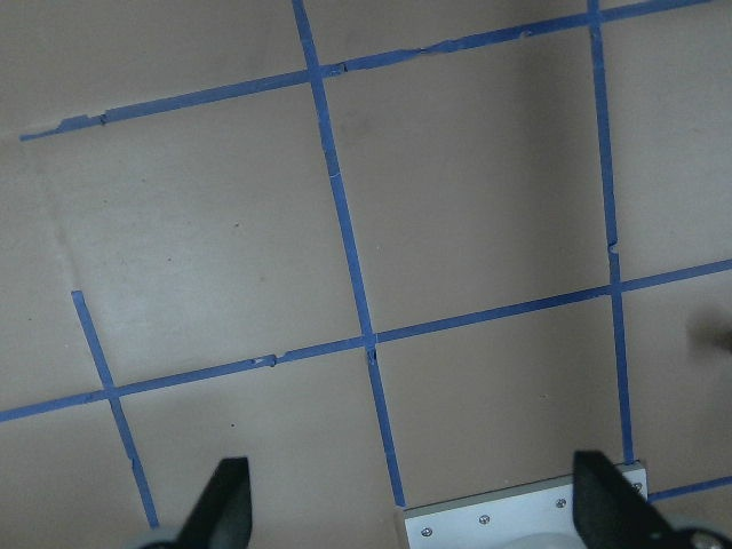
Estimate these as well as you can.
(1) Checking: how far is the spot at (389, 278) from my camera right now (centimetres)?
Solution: About 48.9 centimetres from the camera.
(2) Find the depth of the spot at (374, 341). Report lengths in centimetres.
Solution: It's roughly 50.3 centimetres from the lens.
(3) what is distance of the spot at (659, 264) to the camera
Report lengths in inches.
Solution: About 19.7 inches.
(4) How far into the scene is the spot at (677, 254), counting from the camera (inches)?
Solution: About 19.6 inches from the camera.
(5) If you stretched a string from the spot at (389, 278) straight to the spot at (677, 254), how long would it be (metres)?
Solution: They're about 0.272 metres apart.
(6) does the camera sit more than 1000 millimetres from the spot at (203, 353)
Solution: no
